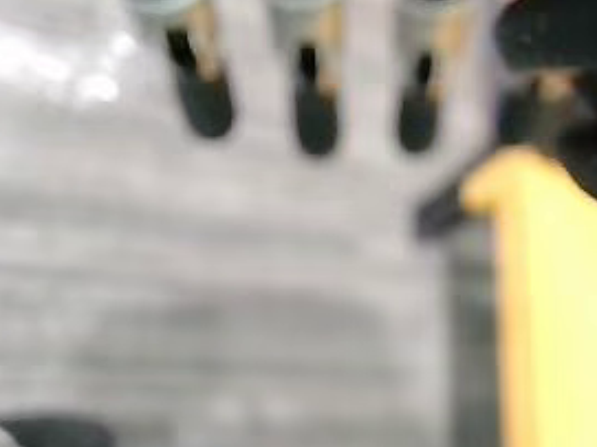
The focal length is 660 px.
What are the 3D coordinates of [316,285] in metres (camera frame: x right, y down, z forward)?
(0.019, 0.059, 0.638)

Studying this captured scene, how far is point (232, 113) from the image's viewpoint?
0.609 feet

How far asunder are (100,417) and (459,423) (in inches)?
13.21

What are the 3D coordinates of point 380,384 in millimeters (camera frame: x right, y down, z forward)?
(80, 154, 624)

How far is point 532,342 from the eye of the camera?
479 millimetres

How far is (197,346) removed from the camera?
57.9cm

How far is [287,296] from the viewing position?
624 millimetres

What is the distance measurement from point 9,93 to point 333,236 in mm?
313

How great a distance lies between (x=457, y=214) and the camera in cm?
64.7

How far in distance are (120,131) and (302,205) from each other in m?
0.182

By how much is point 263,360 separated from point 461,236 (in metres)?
0.267

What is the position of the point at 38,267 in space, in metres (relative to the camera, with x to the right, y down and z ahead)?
(-0.209, 0.037, 0.559)

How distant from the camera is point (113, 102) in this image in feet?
2.071

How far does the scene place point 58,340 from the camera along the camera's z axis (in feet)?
1.785

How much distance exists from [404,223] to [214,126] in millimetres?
526

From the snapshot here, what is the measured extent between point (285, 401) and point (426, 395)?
14.6 cm

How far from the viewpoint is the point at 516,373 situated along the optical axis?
1.606 ft

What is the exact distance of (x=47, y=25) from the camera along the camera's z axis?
633 millimetres
